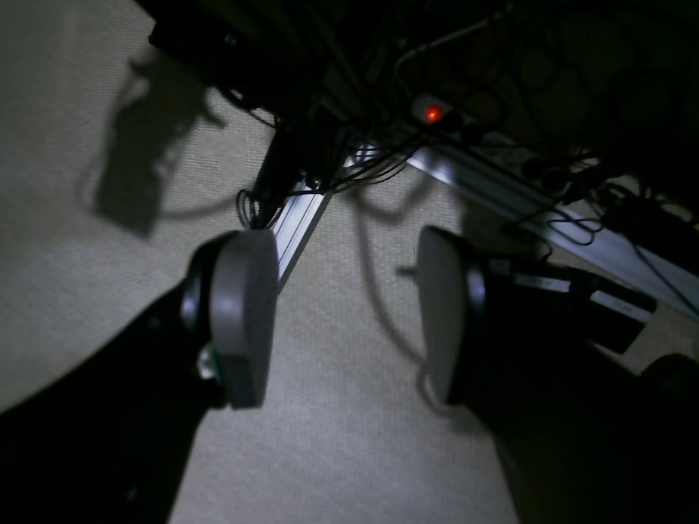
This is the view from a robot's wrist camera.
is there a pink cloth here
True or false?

false

What's the distance to the glowing red light from the camera position? Measure in millimetres.

~719 millimeters

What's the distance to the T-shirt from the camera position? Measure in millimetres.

I don't see any T-shirt in this image.

Point to the t-shirt, then give the depth in millimetres.

I don't see any t-shirt in this image.

